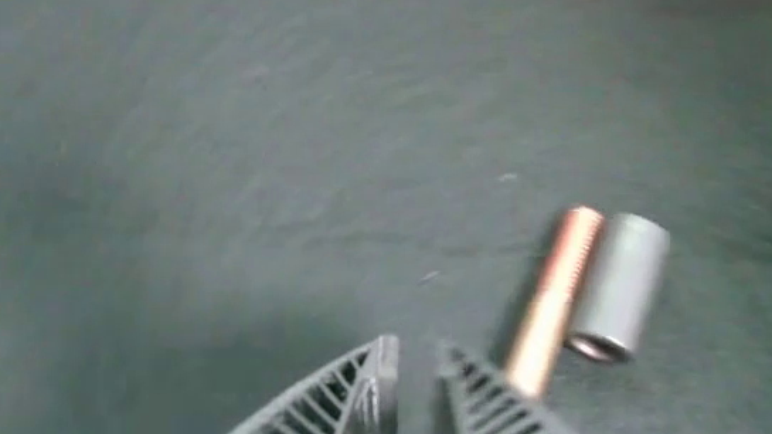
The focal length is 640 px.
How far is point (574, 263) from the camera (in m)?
0.165
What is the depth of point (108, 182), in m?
0.187
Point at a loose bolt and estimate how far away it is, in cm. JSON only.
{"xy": [550, 301], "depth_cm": 15.9}
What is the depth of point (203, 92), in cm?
19.9
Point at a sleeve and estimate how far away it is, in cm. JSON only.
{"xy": [616, 287], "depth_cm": 15.7}
